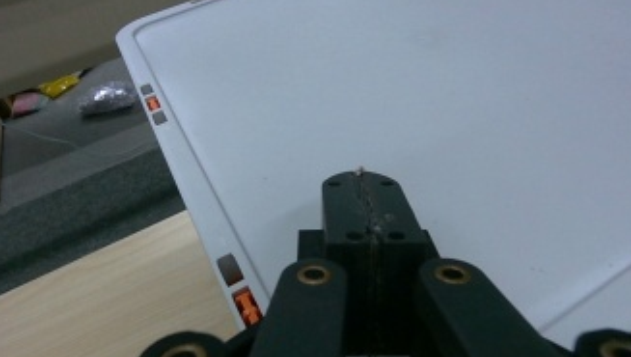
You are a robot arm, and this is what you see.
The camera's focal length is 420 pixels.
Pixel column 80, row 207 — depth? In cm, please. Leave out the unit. 138.5
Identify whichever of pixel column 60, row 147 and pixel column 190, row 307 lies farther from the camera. pixel column 60, row 147
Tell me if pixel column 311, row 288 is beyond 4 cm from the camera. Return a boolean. true
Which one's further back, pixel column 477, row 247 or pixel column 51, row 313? pixel column 51, row 313
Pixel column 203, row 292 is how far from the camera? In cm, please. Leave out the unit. 30.9
